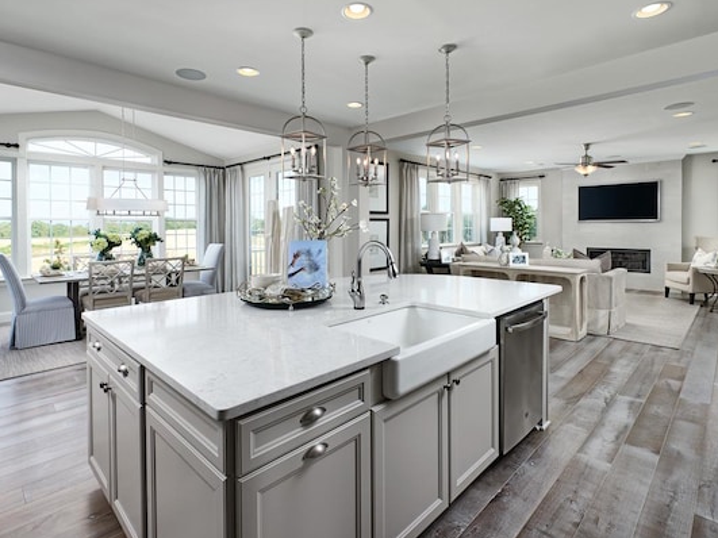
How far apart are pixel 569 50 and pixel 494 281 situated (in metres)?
1.76

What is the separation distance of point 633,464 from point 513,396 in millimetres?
755

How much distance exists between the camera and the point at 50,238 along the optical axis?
20.0 ft

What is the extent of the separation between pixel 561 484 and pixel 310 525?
154cm

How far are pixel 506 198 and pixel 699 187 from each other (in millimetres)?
3491

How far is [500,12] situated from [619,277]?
3.96 metres

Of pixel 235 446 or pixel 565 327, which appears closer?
pixel 235 446

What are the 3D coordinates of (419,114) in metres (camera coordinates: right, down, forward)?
(0.67, -1.72, 4.88)

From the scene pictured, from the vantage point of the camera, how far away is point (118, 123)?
6.63 m

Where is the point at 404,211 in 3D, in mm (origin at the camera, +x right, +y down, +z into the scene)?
(768, -974, 7419)

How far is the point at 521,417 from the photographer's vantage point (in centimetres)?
246

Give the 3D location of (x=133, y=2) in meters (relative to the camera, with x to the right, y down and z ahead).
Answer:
(-1.28, -1.52, 2.40)

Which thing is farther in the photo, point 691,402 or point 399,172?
point 399,172

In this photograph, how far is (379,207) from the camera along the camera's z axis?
23.0 ft

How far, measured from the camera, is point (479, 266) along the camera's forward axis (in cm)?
591

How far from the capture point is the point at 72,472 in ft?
7.20

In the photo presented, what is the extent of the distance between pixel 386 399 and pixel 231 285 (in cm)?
671

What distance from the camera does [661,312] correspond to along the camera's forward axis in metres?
6.41

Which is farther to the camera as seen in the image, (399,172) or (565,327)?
(399,172)

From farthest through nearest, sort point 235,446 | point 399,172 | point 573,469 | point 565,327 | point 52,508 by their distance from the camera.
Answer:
point 399,172
point 565,327
point 573,469
point 52,508
point 235,446

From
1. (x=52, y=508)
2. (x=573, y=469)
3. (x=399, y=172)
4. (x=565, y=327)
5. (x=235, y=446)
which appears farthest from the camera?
(x=399, y=172)

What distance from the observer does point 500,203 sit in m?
10.1

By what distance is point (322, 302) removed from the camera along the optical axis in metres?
2.34
